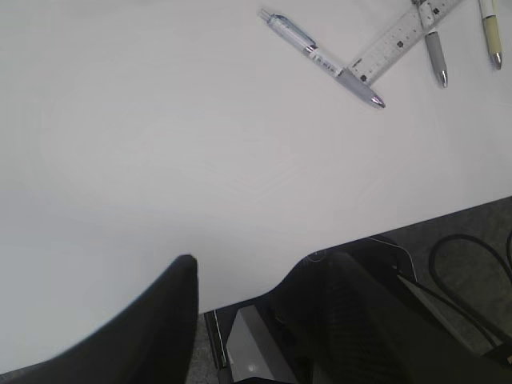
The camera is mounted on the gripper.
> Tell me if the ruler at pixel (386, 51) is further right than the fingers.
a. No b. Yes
b.
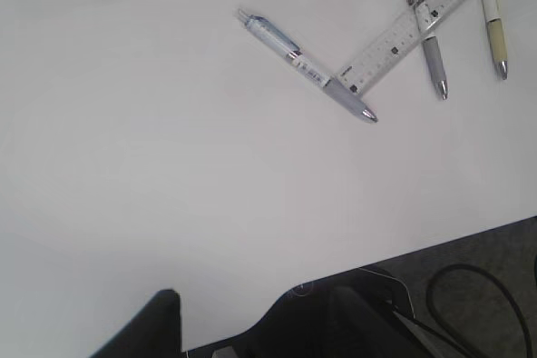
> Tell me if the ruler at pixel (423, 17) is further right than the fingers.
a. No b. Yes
b.
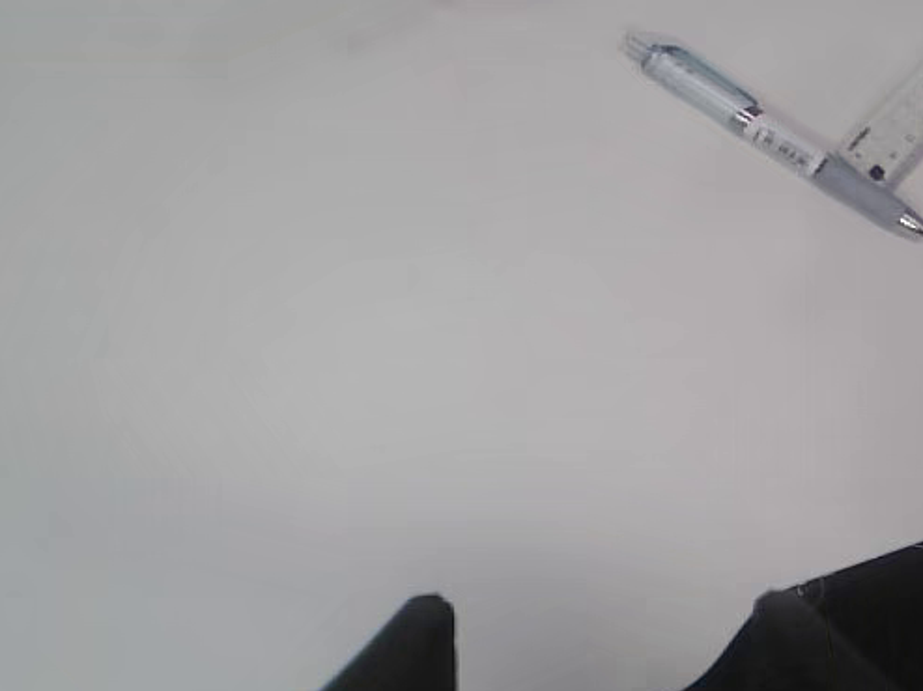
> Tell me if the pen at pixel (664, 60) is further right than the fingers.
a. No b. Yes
b.
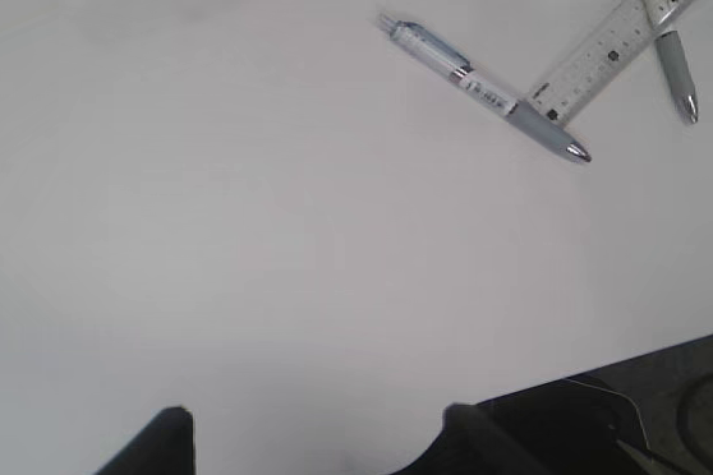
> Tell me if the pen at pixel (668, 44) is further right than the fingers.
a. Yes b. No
a.
